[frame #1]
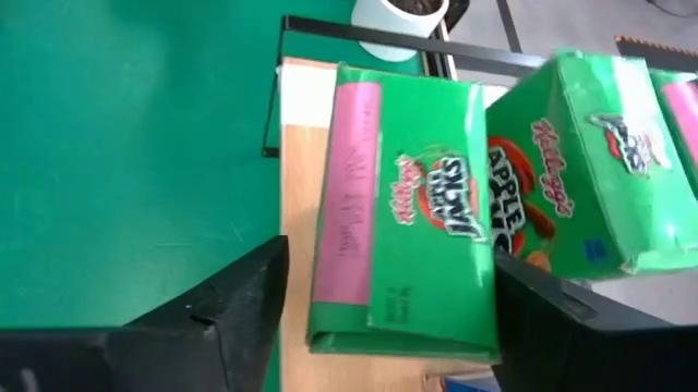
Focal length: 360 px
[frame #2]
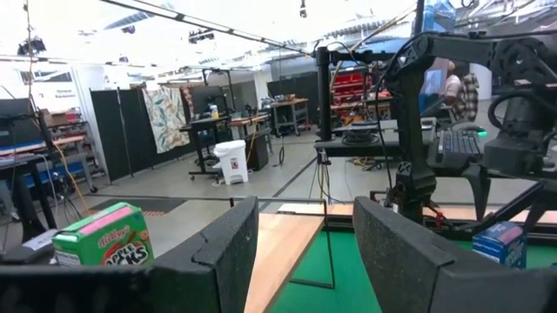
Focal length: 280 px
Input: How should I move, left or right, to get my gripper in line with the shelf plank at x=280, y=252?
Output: left
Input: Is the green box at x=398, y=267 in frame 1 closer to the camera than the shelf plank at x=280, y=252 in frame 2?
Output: yes
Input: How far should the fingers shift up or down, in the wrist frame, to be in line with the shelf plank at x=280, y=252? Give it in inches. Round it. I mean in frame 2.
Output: 8 in down
